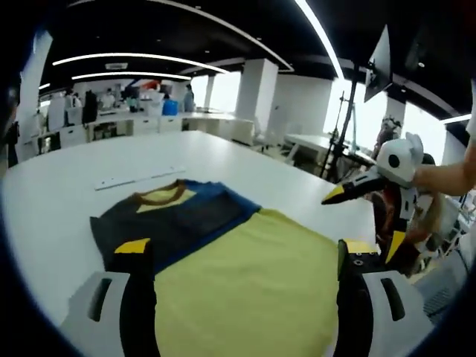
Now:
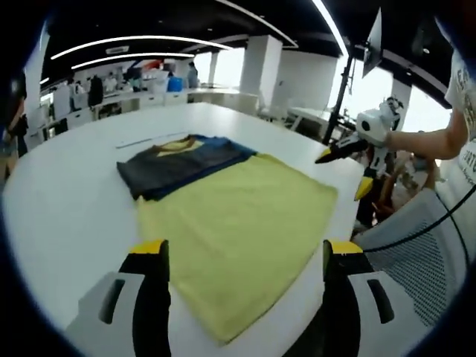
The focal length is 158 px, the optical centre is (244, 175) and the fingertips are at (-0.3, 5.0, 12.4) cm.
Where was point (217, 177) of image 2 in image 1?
[214, 249]
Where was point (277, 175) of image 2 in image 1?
[286, 241]
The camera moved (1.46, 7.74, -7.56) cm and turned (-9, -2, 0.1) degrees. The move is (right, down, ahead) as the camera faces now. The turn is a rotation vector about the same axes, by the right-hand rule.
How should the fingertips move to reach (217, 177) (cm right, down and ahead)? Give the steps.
In image 1: (214, 249)
Lens distortion: too large to triangulate
Depth by eye ≈ 31.4 cm
Right of the camera = (x - centre x) * depth / focal length = (217 - 244) * 31.4 / 158 = -5.4 cm
Down from the camera = (y - centre y) * depth / focal length = (177 - 175) * 31.4 / 158 = 0.4 cm
From the fingertips = (right, down, depth) - fingertips = (-5.4, 0.4, 31.4) - (-0.3, 5.0, 12.4) = (-5.1, -4.6, 19.0) cm
Between the fingers? no
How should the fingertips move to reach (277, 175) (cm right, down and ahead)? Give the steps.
In image 1: (286, 241)
Lens distortion: too large to triangulate
Depth by eye ≈ 35.7 cm
Right of the camera = (x - centre x) * depth / focal length = (277 - 244) * 35.7 / 158 = 7.5 cm
Down from the camera = (y - centre y) * depth / focal length = (175 - 175) * 35.7 / 158 = 0.0 cm
From the fingertips = (right, down, depth) - fingertips = (7.5, 0.0, 35.7) - (-0.3, 5.0, 12.4) = (7.8, -5.0, 23.3) cm
Between the fingers? no
